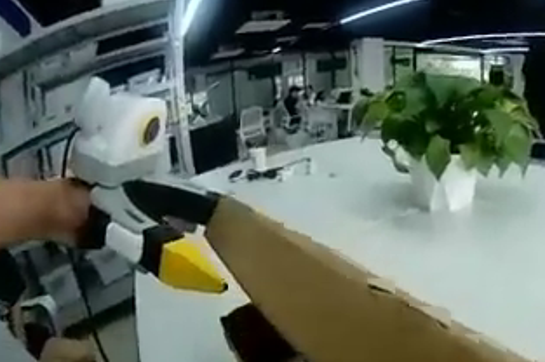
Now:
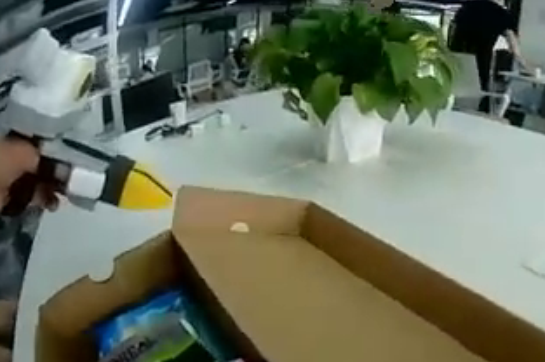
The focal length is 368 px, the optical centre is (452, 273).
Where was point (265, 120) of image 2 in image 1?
[354, 170]
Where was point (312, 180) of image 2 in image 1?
[422, 227]
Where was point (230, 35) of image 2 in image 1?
[277, 82]
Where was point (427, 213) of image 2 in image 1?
[529, 253]
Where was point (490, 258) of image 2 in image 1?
out of view
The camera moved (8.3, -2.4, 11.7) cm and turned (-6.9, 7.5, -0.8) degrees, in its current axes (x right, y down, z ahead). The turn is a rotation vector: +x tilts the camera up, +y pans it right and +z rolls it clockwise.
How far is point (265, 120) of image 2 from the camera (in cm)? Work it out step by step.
Same point in image 1: (354, 170)
Lens distortion: too large to triangulate
Depth by eye ≈ 92.3 cm
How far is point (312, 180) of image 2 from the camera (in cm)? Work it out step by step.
Same point in image 1: (422, 227)
Lens distortion: too large to triangulate
Depth by eye ≈ 56.1 cm
